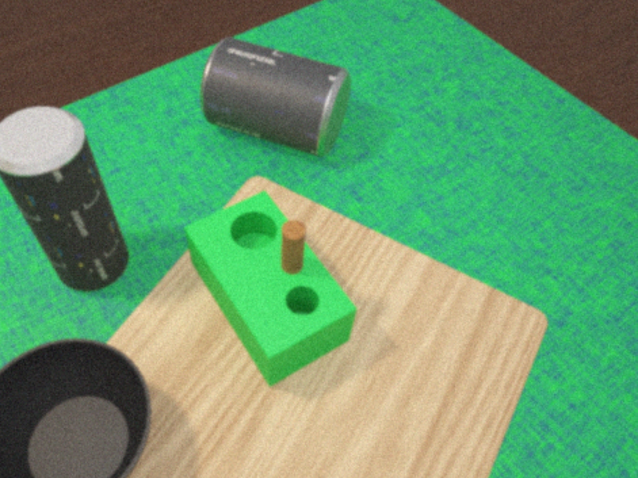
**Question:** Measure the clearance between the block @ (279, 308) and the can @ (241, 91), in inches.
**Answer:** 2.7 inches

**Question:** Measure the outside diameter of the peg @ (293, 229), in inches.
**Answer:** 0.6 inches

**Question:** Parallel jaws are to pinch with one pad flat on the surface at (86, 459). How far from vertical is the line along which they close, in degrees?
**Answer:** 0°

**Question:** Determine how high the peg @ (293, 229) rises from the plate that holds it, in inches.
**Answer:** 1.6 inches

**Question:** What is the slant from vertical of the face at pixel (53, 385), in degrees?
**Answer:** 31°

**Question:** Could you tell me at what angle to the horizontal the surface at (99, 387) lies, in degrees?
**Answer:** 56°

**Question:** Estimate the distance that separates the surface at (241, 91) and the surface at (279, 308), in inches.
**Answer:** 7.5 inches

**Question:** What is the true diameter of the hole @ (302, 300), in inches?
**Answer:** 0.9 inches

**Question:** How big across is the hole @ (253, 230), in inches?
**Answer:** 1.3 inches

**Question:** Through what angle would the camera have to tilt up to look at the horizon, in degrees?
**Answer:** 54°

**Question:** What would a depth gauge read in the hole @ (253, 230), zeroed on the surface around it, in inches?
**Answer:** 1.0 inches

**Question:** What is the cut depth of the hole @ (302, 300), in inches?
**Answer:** 1.4 inches

